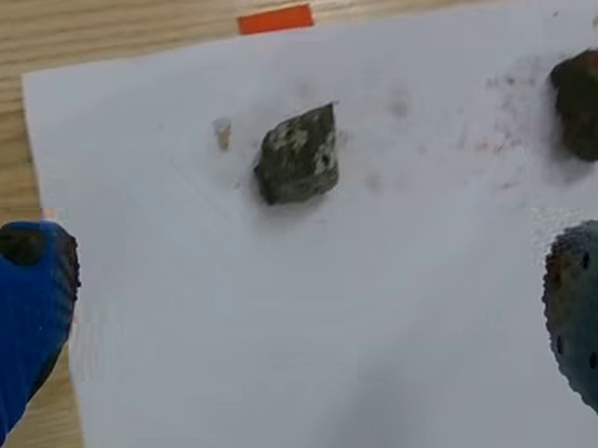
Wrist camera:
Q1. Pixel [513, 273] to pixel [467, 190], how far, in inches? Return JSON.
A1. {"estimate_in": 1}

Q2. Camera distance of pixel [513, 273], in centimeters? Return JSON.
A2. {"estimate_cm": 20}

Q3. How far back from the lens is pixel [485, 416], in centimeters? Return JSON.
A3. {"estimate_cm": 20}

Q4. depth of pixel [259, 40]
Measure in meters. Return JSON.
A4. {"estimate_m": 0.19}

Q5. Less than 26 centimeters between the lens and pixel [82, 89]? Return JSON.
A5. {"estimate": true}

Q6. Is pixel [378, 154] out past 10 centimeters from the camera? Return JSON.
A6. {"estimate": true}

